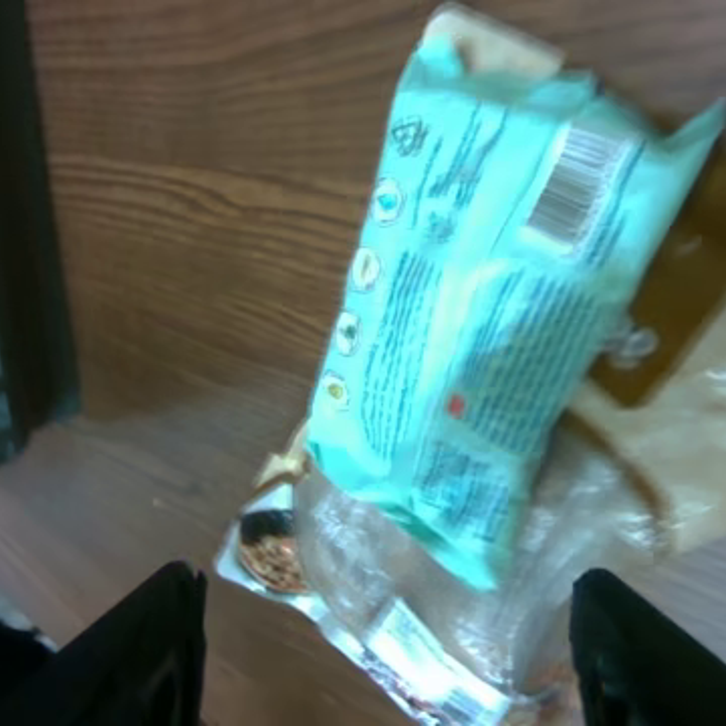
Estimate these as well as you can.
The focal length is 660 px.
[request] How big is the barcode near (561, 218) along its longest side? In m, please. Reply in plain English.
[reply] 0.026m.
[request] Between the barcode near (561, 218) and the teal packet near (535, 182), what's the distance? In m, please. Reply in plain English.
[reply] Roughly 0.011m.
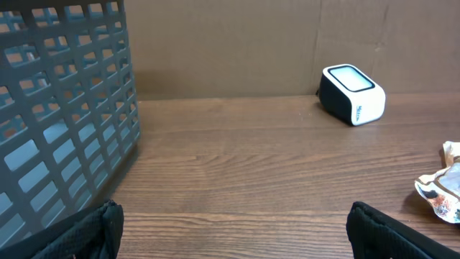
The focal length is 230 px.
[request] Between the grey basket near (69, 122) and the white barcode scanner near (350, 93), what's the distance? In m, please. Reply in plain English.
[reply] Roughly 0.452m.
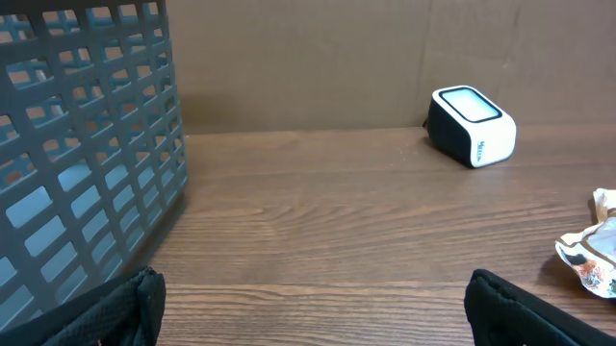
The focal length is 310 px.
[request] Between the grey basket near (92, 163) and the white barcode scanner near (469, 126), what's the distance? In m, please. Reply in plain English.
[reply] Roughly 0.453m.
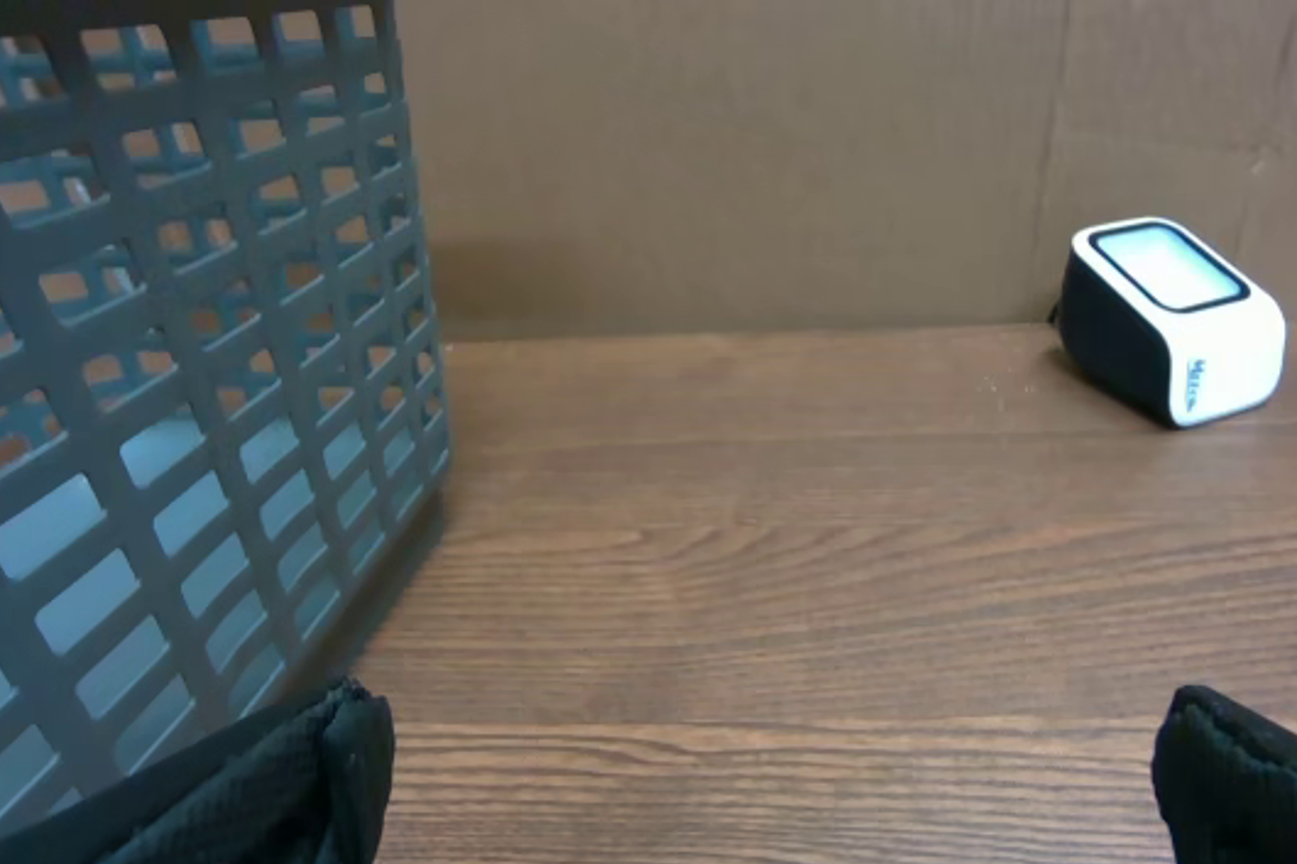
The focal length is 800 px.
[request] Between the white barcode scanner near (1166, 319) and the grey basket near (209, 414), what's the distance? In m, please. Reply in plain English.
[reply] Roughly 0.453m.
